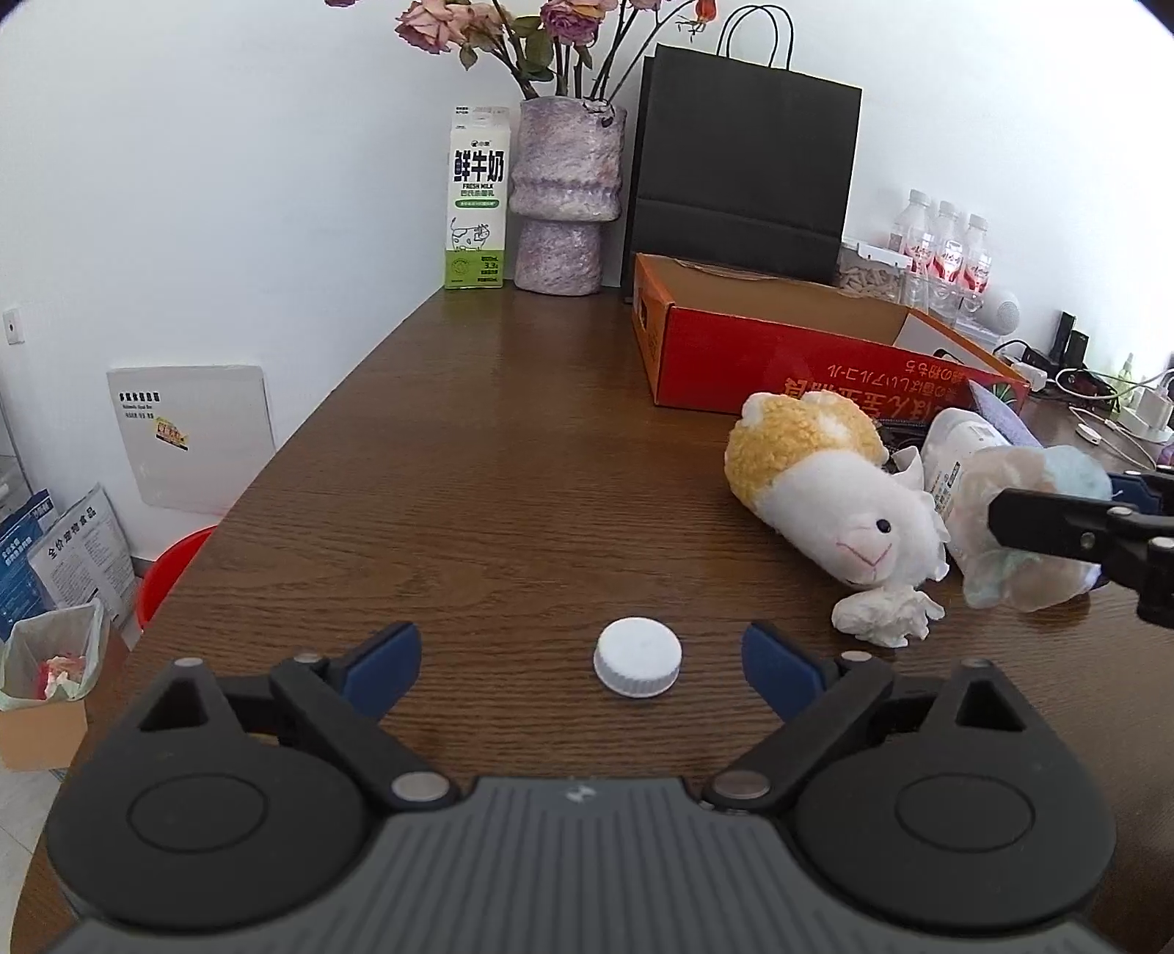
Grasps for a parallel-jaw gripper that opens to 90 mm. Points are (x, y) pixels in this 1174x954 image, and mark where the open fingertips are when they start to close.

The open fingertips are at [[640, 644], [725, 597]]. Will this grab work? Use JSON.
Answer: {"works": false, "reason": "finger_hits_object"}

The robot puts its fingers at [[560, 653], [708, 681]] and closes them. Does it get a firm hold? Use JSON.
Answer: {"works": true}

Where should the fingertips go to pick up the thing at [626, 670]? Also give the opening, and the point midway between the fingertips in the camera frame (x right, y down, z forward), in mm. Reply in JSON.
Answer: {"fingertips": [[566, 646], [706, 677]], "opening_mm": 51, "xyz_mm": [19, 59, 184]}

